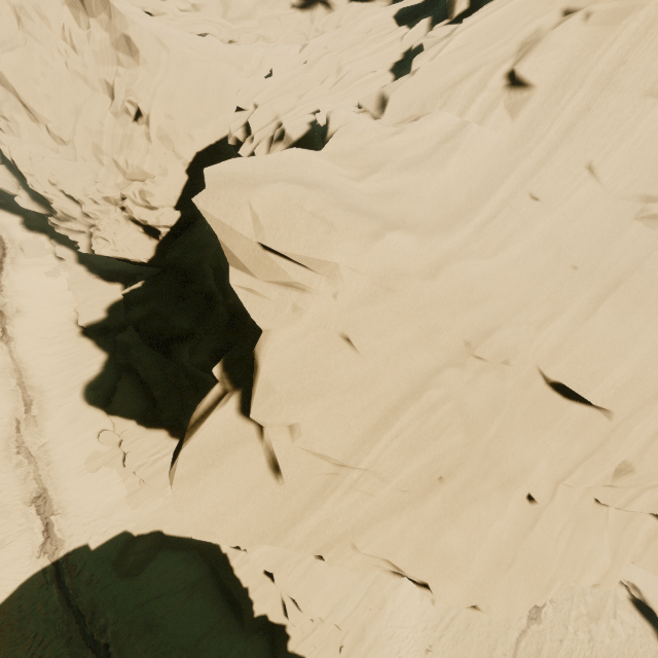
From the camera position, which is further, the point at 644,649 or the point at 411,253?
the point at 644,649

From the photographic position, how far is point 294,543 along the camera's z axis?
5.64 m

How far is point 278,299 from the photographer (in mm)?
5531

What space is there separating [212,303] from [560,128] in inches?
576

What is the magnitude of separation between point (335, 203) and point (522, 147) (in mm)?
5479

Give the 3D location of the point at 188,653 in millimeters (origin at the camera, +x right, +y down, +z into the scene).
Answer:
(-7205, 16653, 16891)

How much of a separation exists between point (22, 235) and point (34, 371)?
11.3 m

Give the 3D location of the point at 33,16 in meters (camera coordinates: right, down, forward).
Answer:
(-14.91, -15.74, 16.59)

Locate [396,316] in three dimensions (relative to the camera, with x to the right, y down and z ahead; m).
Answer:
(1.27, -0.24, 6.19)

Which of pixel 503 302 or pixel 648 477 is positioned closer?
pixel 503 302

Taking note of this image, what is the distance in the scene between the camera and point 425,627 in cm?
2042

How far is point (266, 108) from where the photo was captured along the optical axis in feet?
41.5

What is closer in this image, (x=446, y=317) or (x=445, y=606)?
(x=446, y=317)

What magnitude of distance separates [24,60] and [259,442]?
24861 millimetres

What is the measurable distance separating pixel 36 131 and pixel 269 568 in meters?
28.1

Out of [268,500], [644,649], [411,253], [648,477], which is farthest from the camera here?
[644,649]

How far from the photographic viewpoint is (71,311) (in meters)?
24.4

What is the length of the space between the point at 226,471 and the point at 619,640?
31510mm

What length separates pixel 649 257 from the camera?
8375mm

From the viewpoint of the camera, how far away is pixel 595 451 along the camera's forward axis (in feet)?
26.8

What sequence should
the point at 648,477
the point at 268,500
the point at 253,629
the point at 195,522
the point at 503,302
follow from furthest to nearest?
the point at 253,629
the point at 648,477
the point at 503,302
the point at 268,500
the point at 195,522

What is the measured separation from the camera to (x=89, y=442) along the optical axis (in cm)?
2047

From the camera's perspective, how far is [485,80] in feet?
24.0
